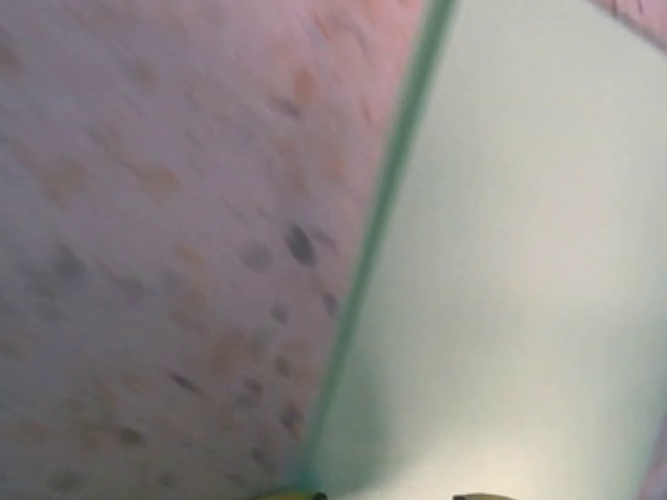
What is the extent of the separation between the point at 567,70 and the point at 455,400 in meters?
0.054

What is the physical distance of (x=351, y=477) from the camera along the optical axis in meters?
0.097

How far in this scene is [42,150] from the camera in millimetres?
64

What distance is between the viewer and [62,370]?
69 mm

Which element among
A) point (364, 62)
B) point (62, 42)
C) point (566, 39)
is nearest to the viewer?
point (62, 42)

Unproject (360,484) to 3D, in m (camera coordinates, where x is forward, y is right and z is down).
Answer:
(0.099, 0.004, 0.033)

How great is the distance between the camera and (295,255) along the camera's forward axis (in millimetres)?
83

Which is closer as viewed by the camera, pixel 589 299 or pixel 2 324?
pixel 2 324

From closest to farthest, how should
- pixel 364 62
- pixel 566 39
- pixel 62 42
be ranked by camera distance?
pixel 62 42, pixel 364 62, pixel 566 39

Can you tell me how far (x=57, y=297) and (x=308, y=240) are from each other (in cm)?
2.9

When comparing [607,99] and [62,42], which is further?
[607,99]

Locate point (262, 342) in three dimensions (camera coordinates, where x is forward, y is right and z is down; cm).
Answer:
(8.3, -0.8, 1.1)

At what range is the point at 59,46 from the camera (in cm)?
6.3

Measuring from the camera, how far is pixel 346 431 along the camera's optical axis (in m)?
0.095

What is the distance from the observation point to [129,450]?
7.5 centimetres

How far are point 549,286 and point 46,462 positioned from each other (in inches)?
3.20

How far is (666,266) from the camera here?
0.468 ft

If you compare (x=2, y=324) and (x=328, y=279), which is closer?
(x=2, y=324)

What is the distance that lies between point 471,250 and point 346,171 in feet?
0.089

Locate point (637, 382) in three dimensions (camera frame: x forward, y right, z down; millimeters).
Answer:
(145, 65, 28)

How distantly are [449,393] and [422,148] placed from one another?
39 mm

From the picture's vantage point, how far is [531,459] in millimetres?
126

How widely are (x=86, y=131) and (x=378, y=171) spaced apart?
1.43 inches
